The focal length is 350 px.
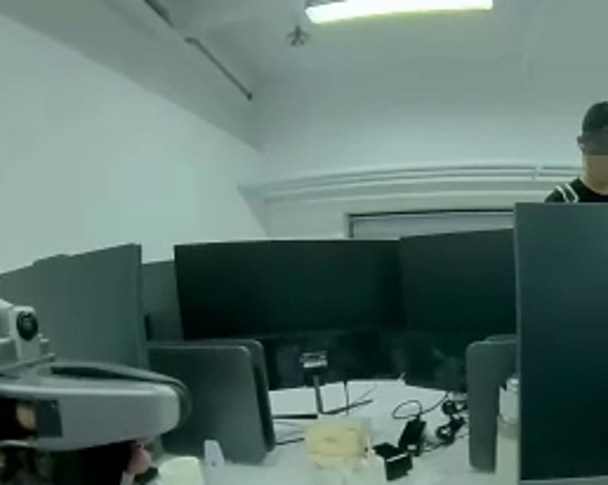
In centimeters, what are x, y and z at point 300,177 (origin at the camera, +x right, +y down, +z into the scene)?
(-4.1, -57.5, 335.8)

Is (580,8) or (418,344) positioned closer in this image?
(418,344)

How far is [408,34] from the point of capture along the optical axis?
9.287 ft

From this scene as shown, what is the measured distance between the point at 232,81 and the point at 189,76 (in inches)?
24.29

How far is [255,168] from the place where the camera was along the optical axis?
3.81m

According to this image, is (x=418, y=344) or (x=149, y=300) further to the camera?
(x=149, y=300)

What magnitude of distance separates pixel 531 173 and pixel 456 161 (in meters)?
0.64

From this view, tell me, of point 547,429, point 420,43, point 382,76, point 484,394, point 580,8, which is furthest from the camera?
point 382,76

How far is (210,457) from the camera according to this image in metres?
0.68

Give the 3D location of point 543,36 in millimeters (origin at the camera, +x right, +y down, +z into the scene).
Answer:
(1786, -1877, 2439)

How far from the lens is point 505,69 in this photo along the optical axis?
2.82 meters

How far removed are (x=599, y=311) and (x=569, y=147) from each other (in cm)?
309.8

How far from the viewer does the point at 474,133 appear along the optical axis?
2.88 m

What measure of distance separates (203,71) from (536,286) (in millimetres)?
3535

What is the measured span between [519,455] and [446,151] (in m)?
3.06

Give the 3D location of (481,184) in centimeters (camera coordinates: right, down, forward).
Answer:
(145.1, -55.0, 279.8)

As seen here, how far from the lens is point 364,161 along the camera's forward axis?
10.838 feet

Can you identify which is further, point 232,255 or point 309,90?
point 309,90

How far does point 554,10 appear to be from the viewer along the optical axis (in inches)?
86.64

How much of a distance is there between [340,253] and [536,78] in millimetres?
3028

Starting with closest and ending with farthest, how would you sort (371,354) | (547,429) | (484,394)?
(547,429)
(484,394)
(371,354)

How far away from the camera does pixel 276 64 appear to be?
11.558 ft

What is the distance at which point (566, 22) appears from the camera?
2.24 metres
